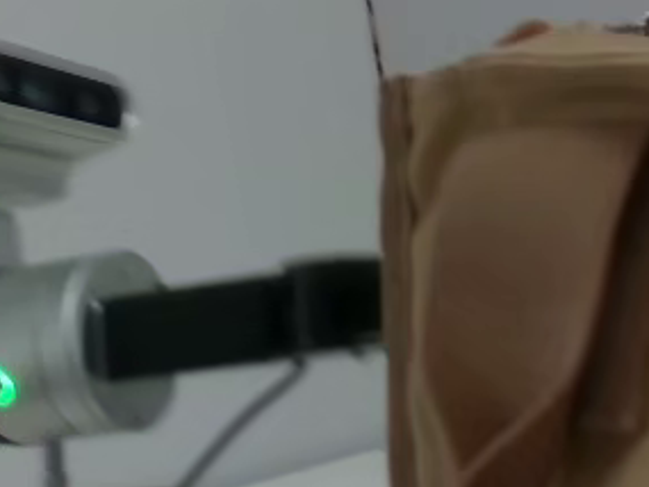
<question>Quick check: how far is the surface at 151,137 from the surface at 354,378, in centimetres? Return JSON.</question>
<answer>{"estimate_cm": 22.7}</answer>
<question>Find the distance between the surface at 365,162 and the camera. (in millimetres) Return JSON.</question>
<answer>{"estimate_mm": 989}</answer>
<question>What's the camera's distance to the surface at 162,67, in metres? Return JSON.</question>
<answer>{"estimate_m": 0.924}</answer>
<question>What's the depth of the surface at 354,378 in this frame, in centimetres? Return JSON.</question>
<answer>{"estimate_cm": 98.8}</answer>
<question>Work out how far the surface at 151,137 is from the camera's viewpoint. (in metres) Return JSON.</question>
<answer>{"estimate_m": 0.920}</answer>
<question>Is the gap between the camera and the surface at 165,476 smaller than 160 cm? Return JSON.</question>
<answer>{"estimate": true}</answer>
